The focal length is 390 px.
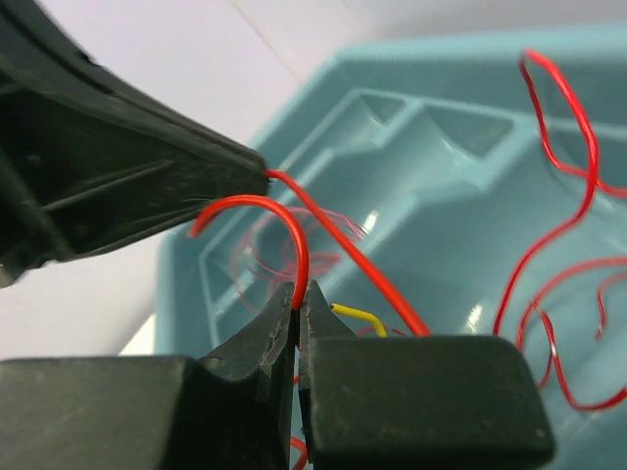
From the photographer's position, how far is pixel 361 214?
1.058 ft

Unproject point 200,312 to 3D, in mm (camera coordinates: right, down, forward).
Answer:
(-97, 64, 327)

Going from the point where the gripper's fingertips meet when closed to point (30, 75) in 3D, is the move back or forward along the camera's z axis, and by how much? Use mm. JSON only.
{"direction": "back", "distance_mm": 29}

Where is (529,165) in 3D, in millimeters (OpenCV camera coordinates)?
(118, -40, 212)

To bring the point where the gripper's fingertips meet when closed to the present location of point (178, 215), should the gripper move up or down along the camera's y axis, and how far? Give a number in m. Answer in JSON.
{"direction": "up", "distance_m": 0.028}

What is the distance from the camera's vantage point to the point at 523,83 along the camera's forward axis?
0.201m

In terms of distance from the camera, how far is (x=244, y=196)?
0.503 feet

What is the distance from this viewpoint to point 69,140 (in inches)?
5.43

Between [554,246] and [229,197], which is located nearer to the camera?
[229,197]

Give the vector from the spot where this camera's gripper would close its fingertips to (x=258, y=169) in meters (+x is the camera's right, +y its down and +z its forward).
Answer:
(-0.018, -0.047, 0.008)

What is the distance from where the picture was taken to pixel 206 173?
0.499 ft

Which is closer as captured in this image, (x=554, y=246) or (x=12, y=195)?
(x=12, y=195)

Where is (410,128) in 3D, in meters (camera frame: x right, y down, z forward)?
(0.078, -0.089, 0.316)

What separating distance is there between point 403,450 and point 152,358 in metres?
0.022

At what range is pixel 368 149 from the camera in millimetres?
316

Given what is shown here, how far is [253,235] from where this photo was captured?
315mm

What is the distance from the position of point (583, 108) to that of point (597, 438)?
0.466 feet

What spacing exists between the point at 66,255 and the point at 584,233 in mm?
244

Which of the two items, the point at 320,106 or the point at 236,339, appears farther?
the point at 320,106

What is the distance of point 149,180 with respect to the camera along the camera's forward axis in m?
0.150

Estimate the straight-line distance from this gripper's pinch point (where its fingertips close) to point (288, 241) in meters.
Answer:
0.172

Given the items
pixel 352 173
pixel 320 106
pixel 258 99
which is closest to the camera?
pixel 352 173

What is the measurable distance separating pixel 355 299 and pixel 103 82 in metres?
0.152

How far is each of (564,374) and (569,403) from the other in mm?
14

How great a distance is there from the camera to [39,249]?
0.479 ft

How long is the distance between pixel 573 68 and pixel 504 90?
0.160ft

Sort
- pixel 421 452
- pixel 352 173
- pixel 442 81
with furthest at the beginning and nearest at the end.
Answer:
pixel 352 173, pixel 442 81, pixel 421 452
